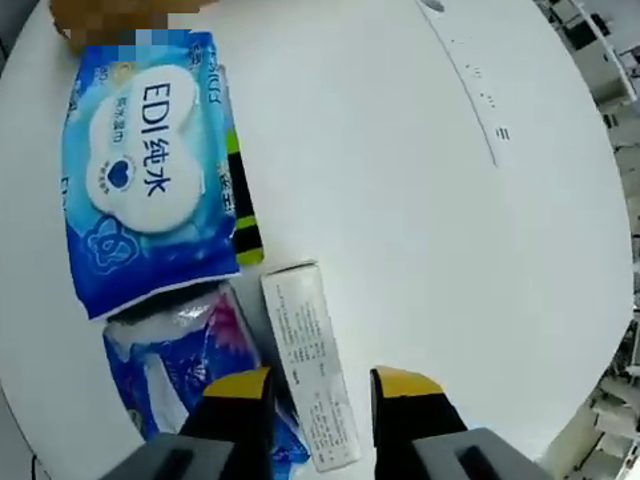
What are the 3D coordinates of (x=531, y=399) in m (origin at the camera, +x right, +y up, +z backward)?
(0.263, -0.196, -0.231)

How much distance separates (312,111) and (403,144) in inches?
3.12

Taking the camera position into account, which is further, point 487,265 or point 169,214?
point 487,265

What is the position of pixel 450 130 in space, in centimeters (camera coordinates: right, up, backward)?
(12.2, 10.4, -23.0)

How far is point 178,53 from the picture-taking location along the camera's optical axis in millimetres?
141

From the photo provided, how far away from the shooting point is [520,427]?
0.225 metres

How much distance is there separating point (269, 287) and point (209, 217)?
0.173 ft

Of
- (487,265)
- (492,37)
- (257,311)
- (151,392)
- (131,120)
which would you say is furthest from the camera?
(492,37)

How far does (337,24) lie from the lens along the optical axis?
0.216 meters

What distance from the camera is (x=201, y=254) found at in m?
0.136

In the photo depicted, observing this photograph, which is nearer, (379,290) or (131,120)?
(131,120)

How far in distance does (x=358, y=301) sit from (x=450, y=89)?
0.231m

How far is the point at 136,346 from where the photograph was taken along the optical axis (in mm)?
115

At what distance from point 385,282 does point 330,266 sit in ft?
0.141

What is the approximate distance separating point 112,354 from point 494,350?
0.312m

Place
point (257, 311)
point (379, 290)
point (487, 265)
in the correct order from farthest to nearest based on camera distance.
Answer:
point (487, 265)
point (379, 290)
point (257, 311)

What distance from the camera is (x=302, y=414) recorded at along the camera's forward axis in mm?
118

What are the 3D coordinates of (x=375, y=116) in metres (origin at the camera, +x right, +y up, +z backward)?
(0.046, 0.102, -0.212)

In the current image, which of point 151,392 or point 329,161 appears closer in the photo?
point 151,392

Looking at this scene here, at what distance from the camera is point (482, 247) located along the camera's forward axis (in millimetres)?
224

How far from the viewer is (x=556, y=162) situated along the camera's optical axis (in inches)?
10.93

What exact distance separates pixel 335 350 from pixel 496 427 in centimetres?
26.4

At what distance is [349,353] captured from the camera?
18.8cm
